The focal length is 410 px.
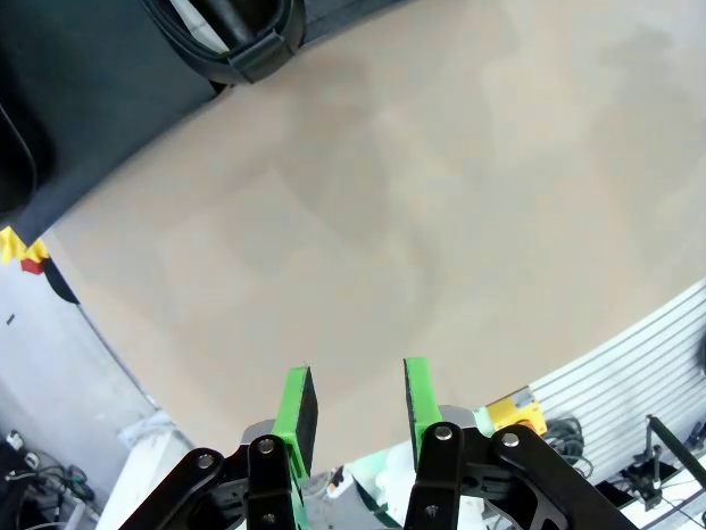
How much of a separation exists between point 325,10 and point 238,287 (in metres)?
0.239

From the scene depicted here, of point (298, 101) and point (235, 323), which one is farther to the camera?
point (235, 323)

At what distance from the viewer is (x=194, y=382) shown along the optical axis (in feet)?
1.295

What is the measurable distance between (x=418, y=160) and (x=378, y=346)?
175mm

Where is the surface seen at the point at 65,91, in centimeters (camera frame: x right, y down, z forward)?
(-19.8, -12.0, 21.7)

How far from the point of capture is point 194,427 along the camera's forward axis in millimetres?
418

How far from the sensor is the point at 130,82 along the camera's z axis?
0.225 metres

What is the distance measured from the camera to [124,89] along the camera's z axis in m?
0.227

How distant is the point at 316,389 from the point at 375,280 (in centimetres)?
13.2

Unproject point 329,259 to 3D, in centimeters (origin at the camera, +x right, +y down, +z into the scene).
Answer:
(-2.0, -0.4, 35.2)

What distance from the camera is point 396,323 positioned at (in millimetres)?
377

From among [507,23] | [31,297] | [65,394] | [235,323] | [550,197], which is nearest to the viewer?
[507,23]

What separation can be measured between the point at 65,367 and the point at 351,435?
5.500 ft

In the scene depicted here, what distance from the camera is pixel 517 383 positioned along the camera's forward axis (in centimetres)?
41.1

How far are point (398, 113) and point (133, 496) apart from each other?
1.635m

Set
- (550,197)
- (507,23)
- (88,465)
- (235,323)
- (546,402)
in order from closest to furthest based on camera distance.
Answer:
(507,23)
(550,197)
(235,323)
(546,402)
(88,465)

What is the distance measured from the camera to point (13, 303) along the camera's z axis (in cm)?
136.6

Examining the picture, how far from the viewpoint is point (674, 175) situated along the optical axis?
0.330 metres

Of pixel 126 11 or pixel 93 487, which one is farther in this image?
pixel 93 487

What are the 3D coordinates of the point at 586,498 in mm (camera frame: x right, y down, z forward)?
(52, 51, 70)

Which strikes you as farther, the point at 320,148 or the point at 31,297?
the point at 31,297

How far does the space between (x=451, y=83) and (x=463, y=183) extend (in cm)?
8.4

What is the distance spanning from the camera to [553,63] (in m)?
0.294
